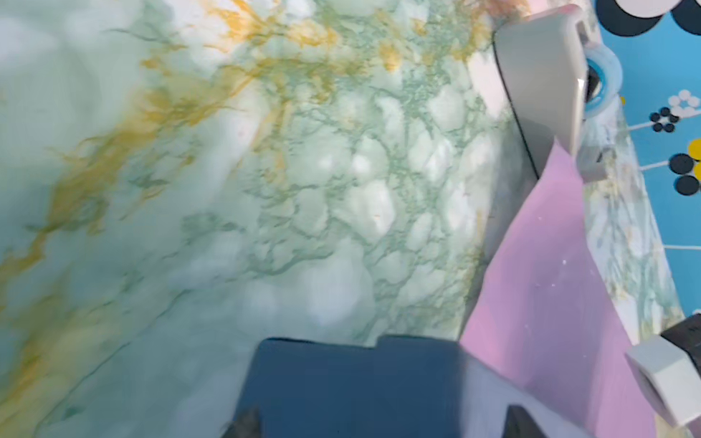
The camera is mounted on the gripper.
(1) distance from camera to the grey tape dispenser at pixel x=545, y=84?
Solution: 0.293 meters.
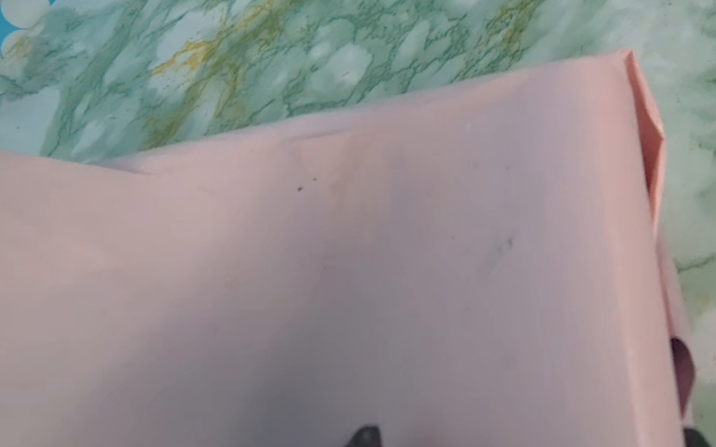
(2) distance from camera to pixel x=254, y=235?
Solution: 0.146 meters.
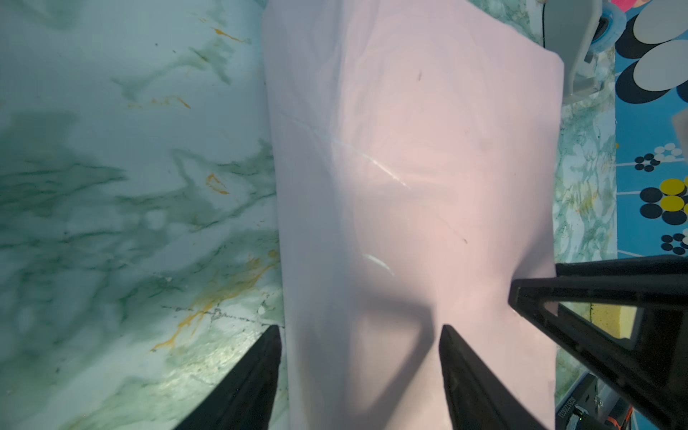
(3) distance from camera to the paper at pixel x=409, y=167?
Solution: 0.086 meters.
